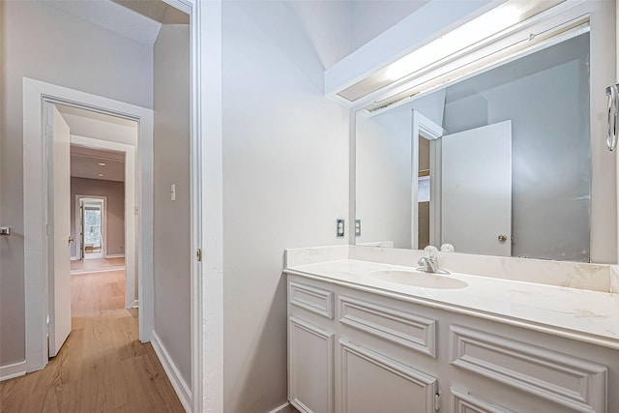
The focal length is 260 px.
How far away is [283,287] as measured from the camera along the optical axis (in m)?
1.51

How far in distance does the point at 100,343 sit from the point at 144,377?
831mm

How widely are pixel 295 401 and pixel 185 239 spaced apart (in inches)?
42.8

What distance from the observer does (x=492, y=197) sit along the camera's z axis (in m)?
1.29

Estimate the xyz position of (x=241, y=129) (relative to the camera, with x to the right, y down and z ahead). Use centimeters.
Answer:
(-35, -40, 136)

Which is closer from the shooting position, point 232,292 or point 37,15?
point 232,292

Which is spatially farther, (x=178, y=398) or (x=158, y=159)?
(x=158, y=159)

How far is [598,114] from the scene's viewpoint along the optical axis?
0.99 metres

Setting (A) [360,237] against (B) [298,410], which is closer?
(B) [298,410]

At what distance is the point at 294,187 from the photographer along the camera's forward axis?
1.56m

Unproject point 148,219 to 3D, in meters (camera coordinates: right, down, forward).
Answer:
(-1.45, 0.11, 2.38)

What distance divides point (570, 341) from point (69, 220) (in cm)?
357

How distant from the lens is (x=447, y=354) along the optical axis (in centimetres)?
85

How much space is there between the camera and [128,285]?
3.23m

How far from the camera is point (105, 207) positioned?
7.99m

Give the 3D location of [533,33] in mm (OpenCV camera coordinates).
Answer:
(959, -742, 1130)

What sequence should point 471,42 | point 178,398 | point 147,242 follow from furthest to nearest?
1. point 147,242
2. point 178,398
3. point 471,42

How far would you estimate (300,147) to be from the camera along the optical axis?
5.24 ft

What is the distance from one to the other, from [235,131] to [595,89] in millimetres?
1500

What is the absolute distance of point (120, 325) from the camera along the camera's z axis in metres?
2.66

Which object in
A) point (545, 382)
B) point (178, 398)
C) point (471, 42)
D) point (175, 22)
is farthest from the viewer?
point (175, 22)

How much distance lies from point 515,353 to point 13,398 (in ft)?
8.59

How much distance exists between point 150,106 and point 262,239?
1.91 m
